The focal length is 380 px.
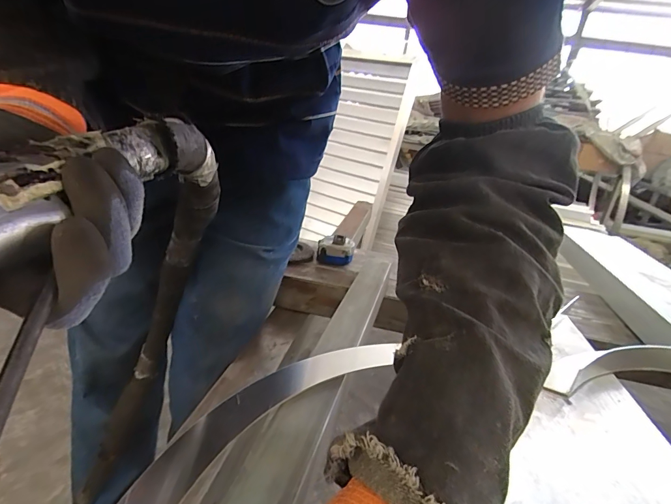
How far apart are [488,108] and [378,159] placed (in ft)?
6.707

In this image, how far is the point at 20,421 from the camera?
1012mm

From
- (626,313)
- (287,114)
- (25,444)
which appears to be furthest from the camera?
(25,444)

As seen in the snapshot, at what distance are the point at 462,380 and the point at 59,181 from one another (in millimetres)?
204

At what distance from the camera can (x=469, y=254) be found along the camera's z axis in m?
0.210

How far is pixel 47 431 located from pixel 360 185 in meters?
1.801

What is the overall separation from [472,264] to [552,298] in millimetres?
54

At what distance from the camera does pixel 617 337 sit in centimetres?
58.3

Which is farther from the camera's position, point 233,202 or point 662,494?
point 233,202

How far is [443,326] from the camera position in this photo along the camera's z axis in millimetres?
182

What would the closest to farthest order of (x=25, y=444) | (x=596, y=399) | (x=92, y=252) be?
(x=92, y=252)
(x=596, y=399)
(x=25, y=444)

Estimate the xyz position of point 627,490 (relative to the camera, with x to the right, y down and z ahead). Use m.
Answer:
(0.192, 0.157, 0.247)

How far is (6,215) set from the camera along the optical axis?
0.518 ft

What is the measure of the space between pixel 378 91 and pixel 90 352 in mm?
2100

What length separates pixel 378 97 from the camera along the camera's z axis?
223.3cm

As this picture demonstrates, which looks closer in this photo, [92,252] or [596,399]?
[92,252]

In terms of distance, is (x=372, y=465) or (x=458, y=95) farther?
(x=458, y=95)

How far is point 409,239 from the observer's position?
261mm

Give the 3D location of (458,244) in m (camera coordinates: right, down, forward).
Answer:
(0.071, -0.004, 0.216)

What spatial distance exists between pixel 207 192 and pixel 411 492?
32.8 cm

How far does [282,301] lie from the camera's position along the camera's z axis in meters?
0.620

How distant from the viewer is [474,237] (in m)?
0.216

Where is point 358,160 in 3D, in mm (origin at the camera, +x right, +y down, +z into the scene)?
(138, -555, 2277)
